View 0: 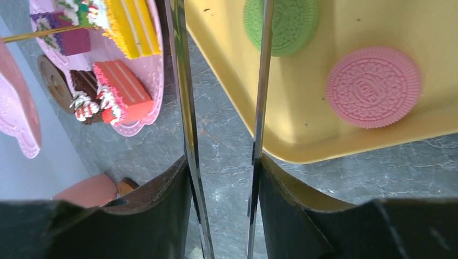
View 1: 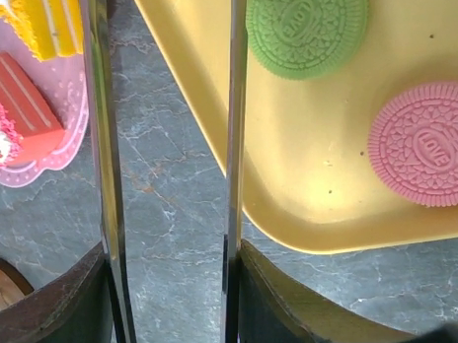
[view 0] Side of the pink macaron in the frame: right.
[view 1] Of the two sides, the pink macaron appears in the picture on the right.
